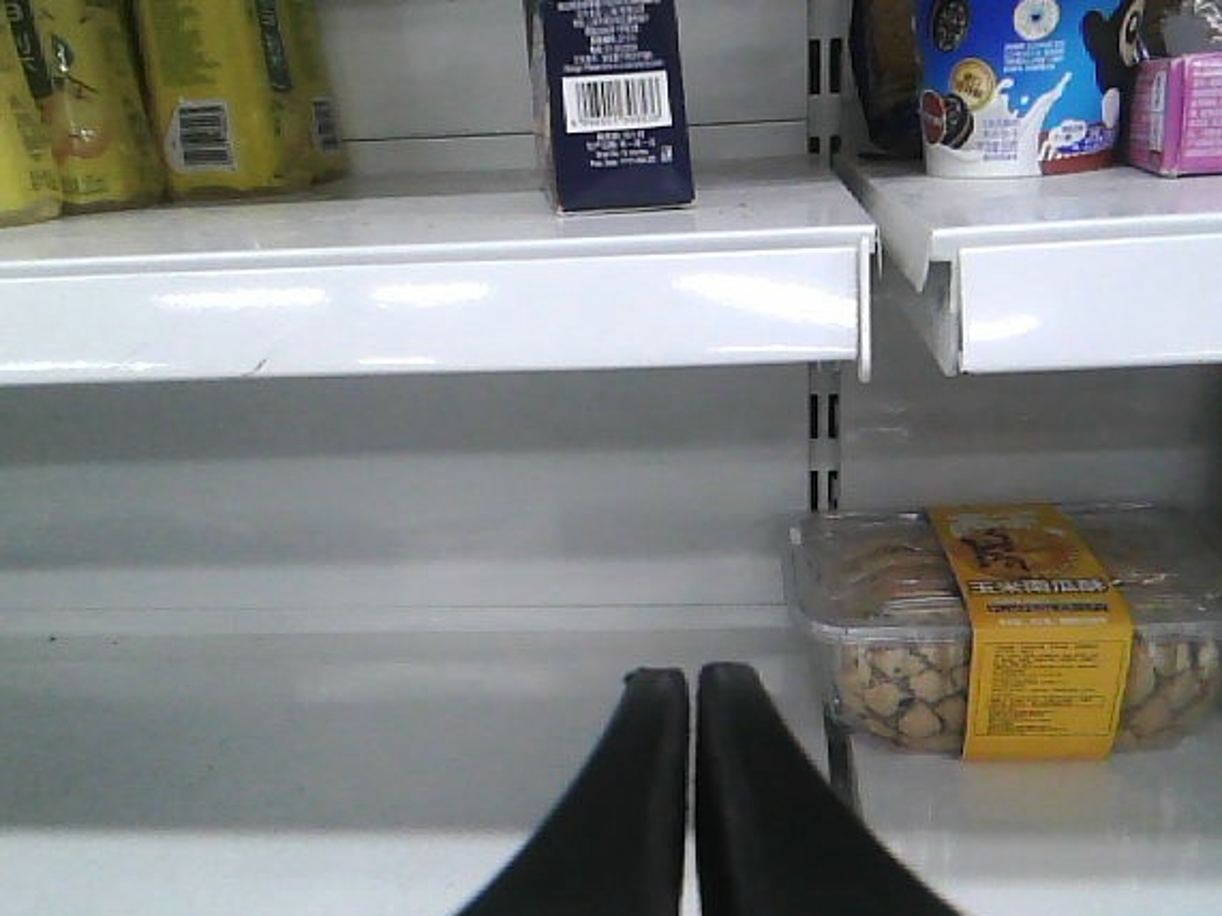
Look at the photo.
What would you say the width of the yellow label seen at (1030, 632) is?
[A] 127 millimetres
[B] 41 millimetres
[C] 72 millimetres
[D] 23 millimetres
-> [C]
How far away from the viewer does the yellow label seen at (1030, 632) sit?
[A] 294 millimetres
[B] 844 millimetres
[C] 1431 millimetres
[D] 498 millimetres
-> [D]
